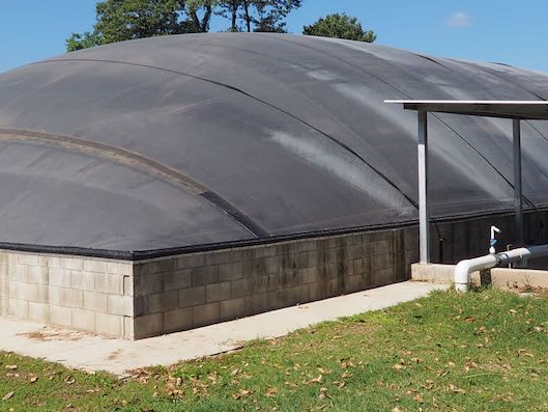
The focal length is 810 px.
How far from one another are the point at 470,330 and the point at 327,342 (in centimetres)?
208

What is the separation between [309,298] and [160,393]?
18.0ft

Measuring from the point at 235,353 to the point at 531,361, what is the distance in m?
3.38

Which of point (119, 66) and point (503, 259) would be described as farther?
point (119, 66)

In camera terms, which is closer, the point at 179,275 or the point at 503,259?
the point at 179,275

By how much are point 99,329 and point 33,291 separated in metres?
1.44

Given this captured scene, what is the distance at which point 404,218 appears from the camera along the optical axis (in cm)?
1590

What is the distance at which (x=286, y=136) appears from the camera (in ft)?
53.6

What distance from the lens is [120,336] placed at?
1057 cm

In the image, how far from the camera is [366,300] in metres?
13.3

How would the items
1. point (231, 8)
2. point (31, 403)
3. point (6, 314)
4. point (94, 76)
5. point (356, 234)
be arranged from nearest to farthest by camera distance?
point (31, 403) → point (6, 314) → point (356, 234) → point (94, 76) → point (231, 8)

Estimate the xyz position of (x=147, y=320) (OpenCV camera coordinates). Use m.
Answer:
(-1.64, 1.46, 10.63)

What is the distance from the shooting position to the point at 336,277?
13866mm

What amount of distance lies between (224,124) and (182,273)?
5459mm

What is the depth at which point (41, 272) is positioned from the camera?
11.5 metres

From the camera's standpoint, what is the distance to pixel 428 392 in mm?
8063

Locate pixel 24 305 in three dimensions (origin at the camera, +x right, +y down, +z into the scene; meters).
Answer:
(-3.59, 1.42, 11.73)

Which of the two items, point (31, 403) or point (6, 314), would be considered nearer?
point (31, 403)

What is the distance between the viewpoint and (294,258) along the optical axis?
1296 cm

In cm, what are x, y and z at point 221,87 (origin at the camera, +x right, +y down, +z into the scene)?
(-117, -261, 1769)

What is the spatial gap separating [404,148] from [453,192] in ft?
4.74

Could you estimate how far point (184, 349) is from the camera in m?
10.0

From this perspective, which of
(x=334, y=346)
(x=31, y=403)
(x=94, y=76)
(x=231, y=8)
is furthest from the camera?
(x=231, y=8)
